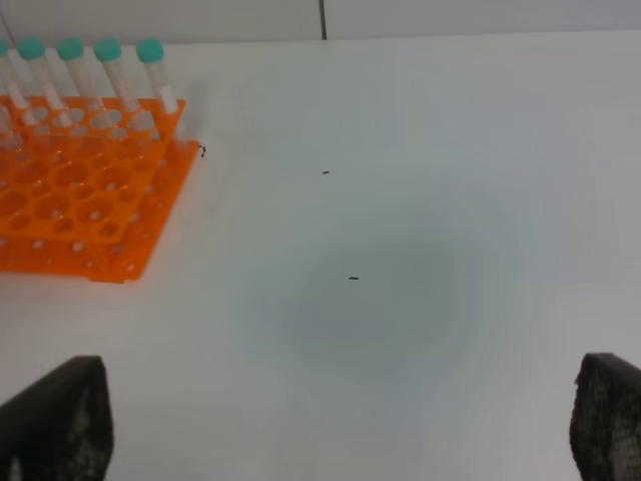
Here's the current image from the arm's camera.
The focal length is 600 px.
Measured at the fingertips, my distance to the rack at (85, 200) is 41.5 cm.
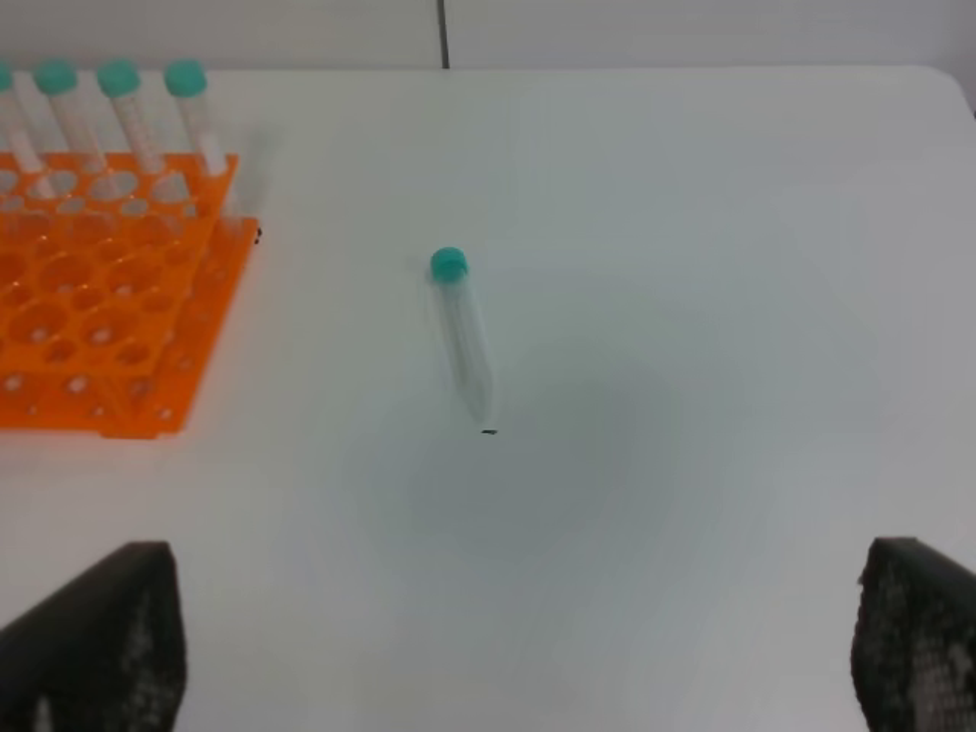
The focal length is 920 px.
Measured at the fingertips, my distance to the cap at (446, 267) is 44.6 cm.
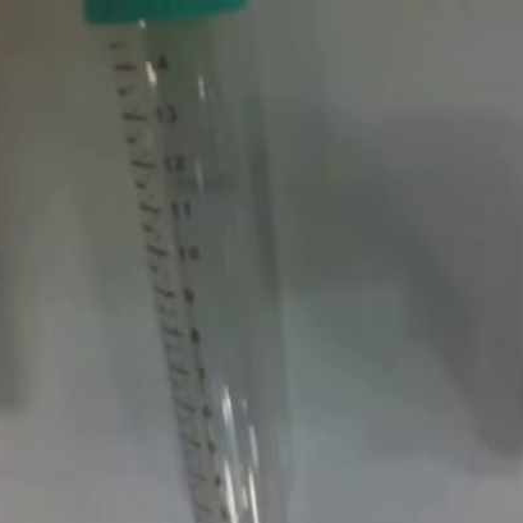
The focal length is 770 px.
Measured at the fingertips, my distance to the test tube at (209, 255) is 4.3 cm.
